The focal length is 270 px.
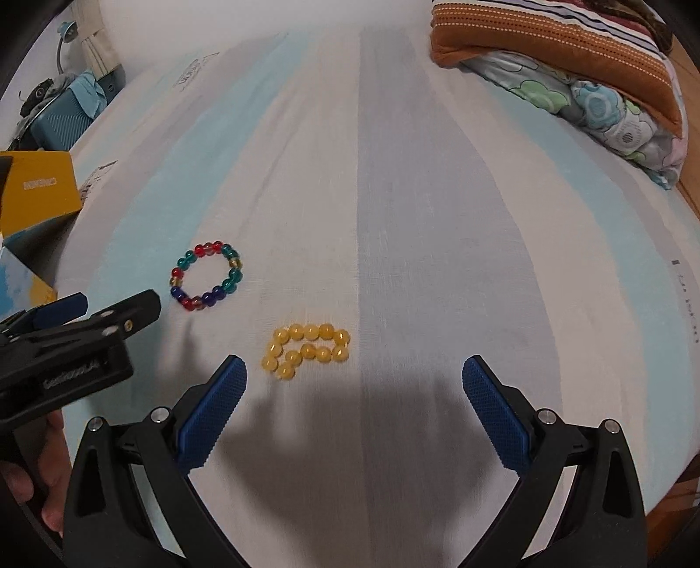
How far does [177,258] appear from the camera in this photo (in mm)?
199

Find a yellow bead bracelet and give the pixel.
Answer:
(306,350)

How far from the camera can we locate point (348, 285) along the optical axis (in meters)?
0.186

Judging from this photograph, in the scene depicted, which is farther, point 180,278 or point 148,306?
point 180,278

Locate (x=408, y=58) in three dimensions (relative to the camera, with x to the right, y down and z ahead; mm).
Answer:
(125, -553, 477)

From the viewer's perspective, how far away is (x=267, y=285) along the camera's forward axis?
18.6cm

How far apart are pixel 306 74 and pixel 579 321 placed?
1.968 feet

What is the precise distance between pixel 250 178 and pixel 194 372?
196mm

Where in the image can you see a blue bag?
(66, 114)

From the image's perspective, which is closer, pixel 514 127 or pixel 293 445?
pixel 293 445

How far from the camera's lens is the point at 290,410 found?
0.147 meters

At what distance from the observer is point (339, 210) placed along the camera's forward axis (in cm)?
22.1

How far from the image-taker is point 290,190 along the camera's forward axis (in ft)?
0.777

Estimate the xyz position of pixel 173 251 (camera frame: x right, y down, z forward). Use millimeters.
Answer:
(-167, -31, 203)

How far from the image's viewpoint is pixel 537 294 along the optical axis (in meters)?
0.183

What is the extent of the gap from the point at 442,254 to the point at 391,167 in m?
0.115

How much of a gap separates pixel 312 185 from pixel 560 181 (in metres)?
0.317

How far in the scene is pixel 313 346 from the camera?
0.536 feet

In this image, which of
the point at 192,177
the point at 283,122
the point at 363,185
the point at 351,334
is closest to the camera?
the point at 351,334
